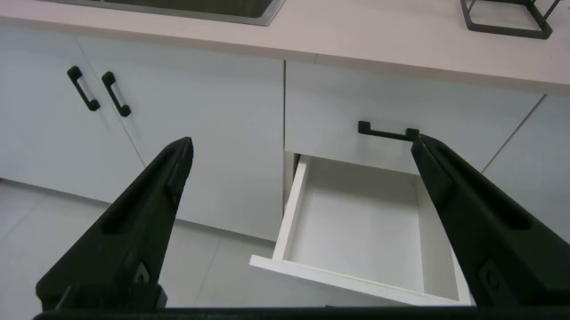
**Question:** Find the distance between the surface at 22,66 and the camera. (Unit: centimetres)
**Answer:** about 60.1 cm

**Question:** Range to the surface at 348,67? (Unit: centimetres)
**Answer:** about 41.2 cm

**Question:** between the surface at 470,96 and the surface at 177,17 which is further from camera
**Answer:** the surface at 177,17

